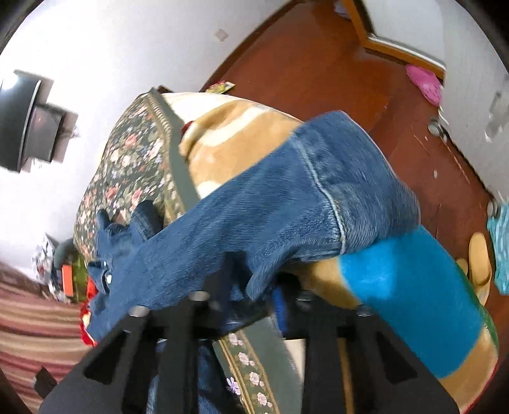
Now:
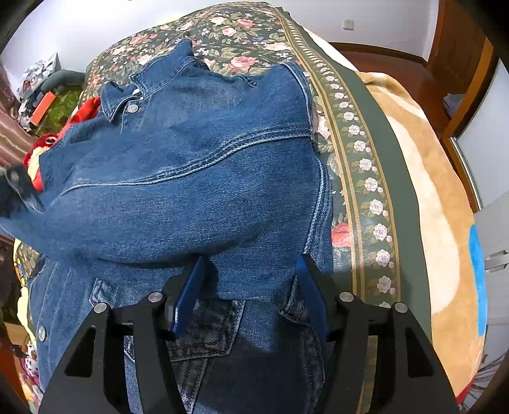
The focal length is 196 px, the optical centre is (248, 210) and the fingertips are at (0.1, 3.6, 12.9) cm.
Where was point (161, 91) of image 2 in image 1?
[113, 259]
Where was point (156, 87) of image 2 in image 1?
[110, 258]
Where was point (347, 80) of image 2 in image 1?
[175, 170]
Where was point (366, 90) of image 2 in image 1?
[187, 166]
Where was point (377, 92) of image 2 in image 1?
[197, 152]
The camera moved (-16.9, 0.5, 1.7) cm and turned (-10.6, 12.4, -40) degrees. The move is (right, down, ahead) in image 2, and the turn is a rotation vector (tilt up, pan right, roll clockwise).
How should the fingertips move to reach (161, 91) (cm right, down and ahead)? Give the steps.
In image 1: (113, 259)
Lens distortion: too large to triangulate
Depth by eye ≈ 20.4 cm
Right of the camera ≈ -11.4 cm
Down from the camera ≈ -15.5 cm
From the fingertips = (right, down, depth) − fingertips = (-11.4, -15.5, 20.4) − (0.1, 3.6, 12.9) = (-11.5, -19.1, 7.5) cm
Would the fingertips close on that exact spot? no
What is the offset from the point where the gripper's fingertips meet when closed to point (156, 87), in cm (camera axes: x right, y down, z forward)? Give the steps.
In image 1: (110, 258)
Lens distortion: too large to triangulate
Depth by eye ≈ 20.8 cm
Right of the camera ≈ -12.6 cm
Down from the camera ≈ -16.8 cm
From the fingertips = (right, down, depth) − fingertips = (-12.6, -16.8, 20.8) − (0.1, 3.6, 12.9) = (-12.7, -20.4, 7.9) cm
Would the fingertips close on that exact spot? no
